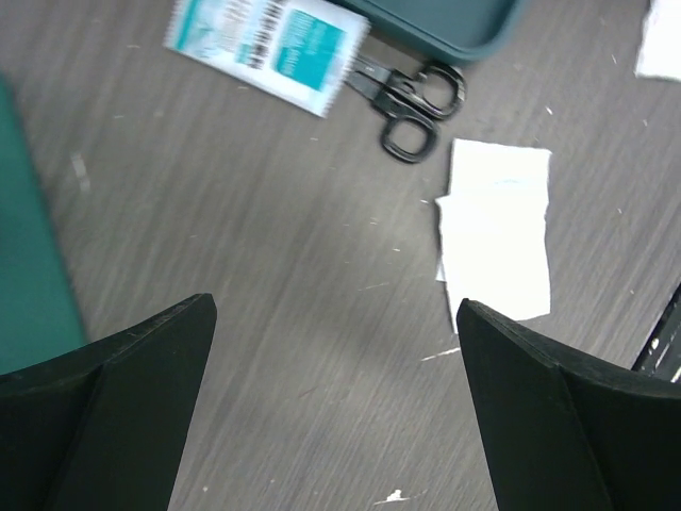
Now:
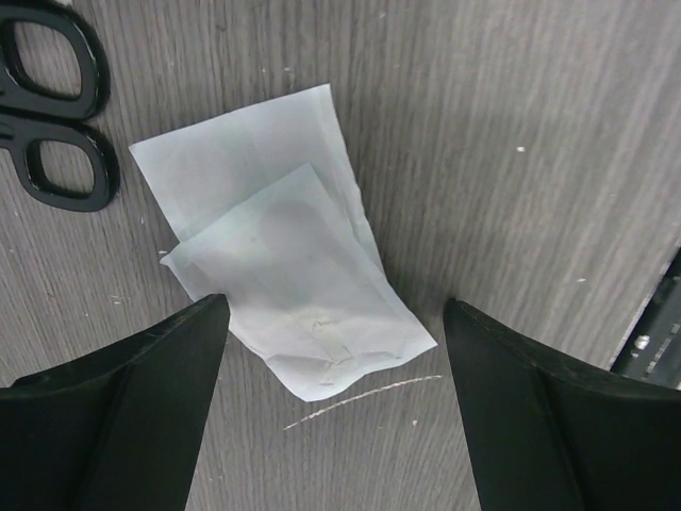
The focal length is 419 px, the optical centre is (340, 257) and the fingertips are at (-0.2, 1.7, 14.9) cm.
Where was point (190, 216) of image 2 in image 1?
[460, 185]
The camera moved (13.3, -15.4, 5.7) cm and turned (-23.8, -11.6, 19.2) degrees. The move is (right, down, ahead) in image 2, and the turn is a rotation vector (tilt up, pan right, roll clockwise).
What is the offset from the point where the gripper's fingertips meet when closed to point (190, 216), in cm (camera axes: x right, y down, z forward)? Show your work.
Same point in image 1: (460, 185)
Lens distortion: small
Without the rotation = (460, 185) rotated by (23.8, 11.6, -19.2) degrees = (521, -103)
Shift in x = 521 − 190 = 331 px
Pixels from centre = 521 − 340 = 181 px
Depth = (focal length × move right − pixels from centre × move ahead) / shift = (419 × 13.3 − 181 × 5.7) / 331 = (5572.7 − 1031.7) / 331 = 4541 / 331 = 13.7 cm
Right of the camera = (x − centre x) × depth / focal length = (190 − 340) × 13.7 / 419 = -4.9 cm
Down from the camera = (y − centre y) × depth / focal length = (216 − 257) × 13.7 / 419 = -1.3 cm
From the fingertips = (right, down, depth) − fingertips = (-4.9, -1.3, 13.7) − (-0.2, 1.7, 14.9) = (-4.7, -3.0, -1.2) cm
Would the fingertips close on that exact spot? no
